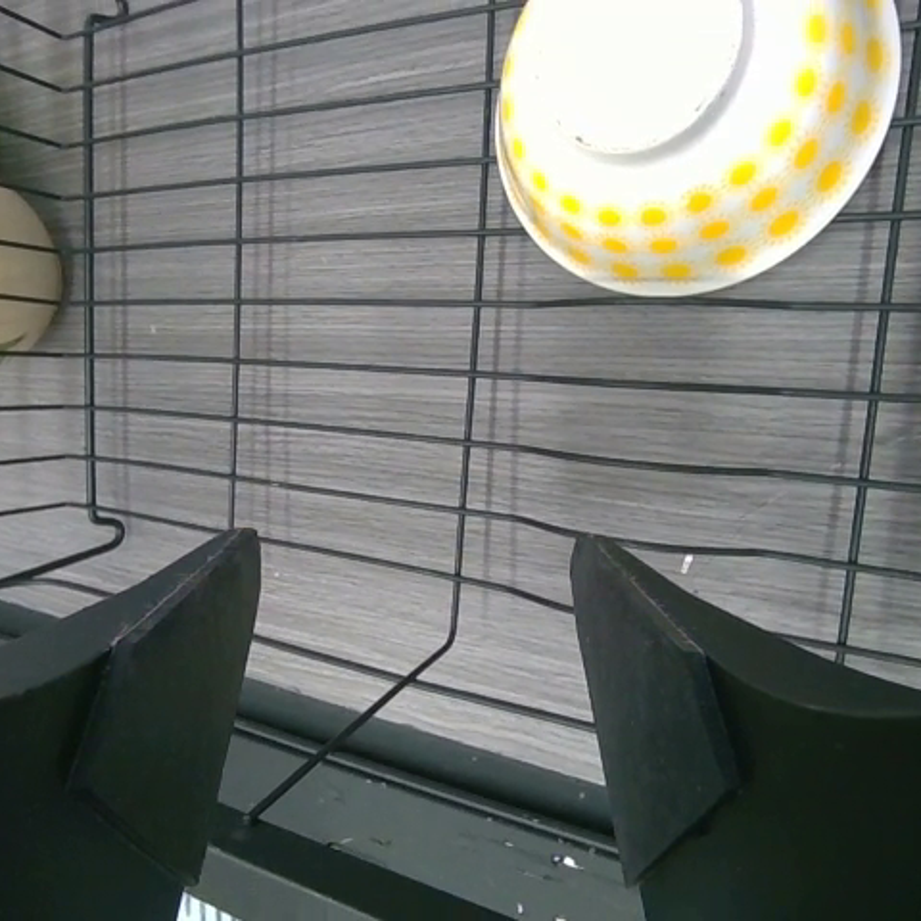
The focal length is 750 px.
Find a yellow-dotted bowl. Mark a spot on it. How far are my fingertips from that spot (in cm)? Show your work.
Where the fingertips would meet: pixel (410, 550), depth ≈ 14.9 cm
Yellow-dotted bowl: pixel (691, 135), depth ≈ 19.5 cm
Forward = object depth - fingertip depth = 19.5 - 14.9 = 4.6 cm
Right of the fingertips ≈ 7.3 cm
Down from the fingertips ≈ -10.3 cm
Distance = sqrt(forward^2 + right^2 + down^2) = sqrt(4.6^2 + 7.3^2 + (-10.3)^2) = 13.4 cm
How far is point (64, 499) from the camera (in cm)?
43.9
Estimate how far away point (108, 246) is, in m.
0.399
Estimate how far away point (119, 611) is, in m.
0.098
